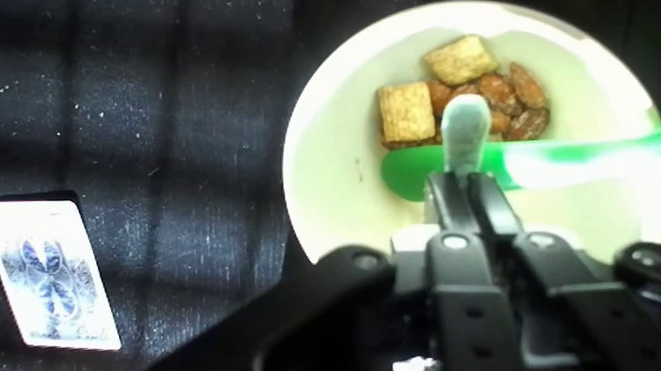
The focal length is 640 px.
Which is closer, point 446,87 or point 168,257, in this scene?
point 446,87

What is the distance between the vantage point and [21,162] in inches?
12.72

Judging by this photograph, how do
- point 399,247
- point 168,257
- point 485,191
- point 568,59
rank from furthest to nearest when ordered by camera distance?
point 168,257
point 568,59
point 485,191
point 399,247

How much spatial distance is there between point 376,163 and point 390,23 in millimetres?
75

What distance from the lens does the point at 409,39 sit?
198 mm

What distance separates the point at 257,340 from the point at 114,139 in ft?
0.737

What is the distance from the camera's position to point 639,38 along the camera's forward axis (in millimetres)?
220

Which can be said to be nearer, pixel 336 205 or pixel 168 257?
pixel 336 205

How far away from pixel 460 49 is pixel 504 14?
50 mm

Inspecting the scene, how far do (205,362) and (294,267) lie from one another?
0.682 ft

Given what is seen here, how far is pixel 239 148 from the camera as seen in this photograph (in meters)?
0.285

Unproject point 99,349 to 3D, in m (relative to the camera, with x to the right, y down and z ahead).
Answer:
(-0.126, 0.090, 0.364)

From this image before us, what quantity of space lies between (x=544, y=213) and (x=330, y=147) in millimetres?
80

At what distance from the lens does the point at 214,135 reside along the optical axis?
0.285 meters

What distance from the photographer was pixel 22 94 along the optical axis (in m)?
0.305

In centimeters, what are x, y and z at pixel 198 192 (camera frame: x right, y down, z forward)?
(-6.1, 0.3, 30.1)

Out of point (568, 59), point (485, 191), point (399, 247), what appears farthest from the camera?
point (568, 59)

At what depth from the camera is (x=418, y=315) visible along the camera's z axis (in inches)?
4.65

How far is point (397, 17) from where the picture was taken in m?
0.176

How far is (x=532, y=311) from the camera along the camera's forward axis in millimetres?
127

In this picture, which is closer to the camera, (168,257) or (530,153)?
(530,153)

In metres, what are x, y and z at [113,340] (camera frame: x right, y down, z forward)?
(-0.117, 0.083, 0.358)

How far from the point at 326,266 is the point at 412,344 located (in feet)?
0.077
